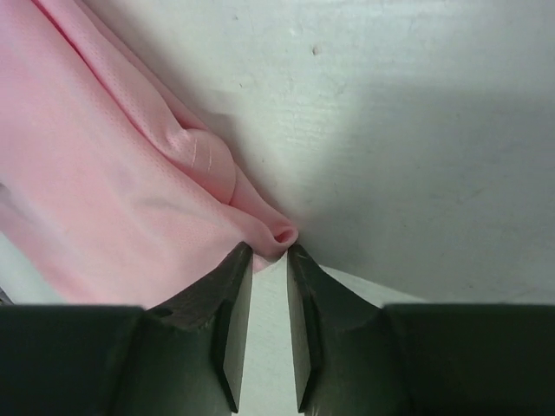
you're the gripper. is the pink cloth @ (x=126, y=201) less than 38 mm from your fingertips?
no

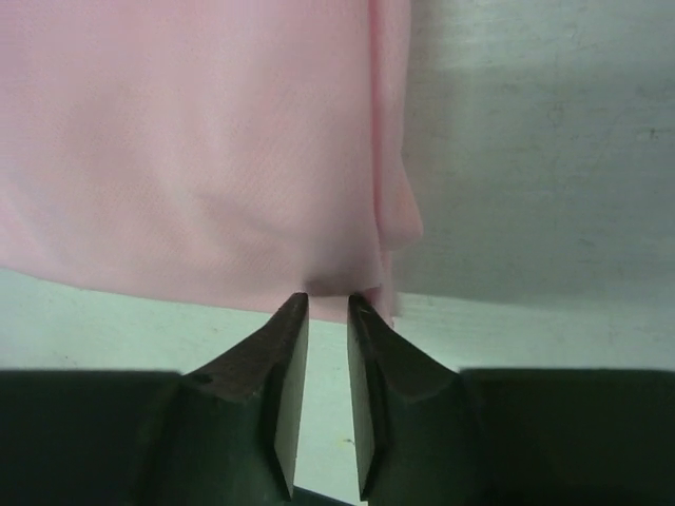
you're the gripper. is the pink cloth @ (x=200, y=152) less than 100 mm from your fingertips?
yes

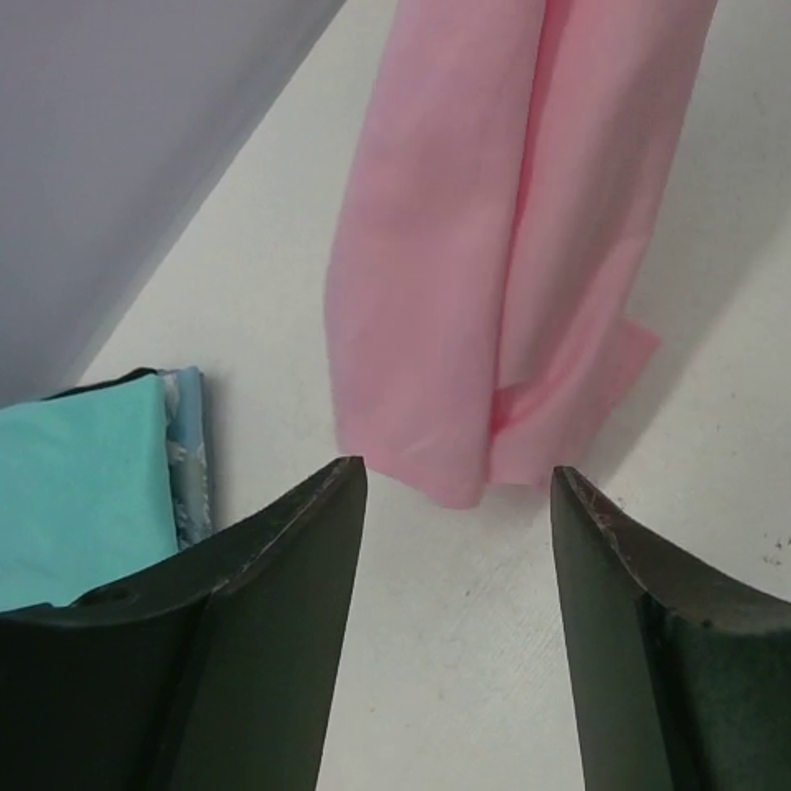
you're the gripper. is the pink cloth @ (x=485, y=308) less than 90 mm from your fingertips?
no

